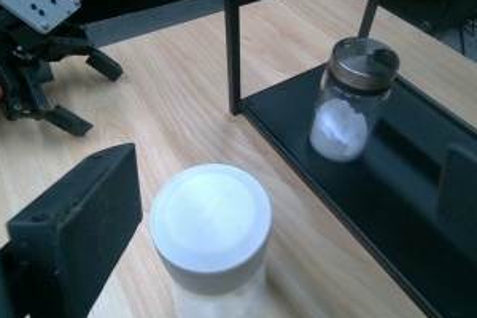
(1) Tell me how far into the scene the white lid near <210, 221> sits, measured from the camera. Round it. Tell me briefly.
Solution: 15 centimetres or so.
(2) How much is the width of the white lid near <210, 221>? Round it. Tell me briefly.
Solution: 5 centimetres, roughly.
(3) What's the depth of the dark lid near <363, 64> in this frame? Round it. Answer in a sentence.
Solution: I'd estimate 25 centimetres.
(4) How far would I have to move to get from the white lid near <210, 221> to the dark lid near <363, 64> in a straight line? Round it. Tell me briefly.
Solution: roughly 17 centimetres
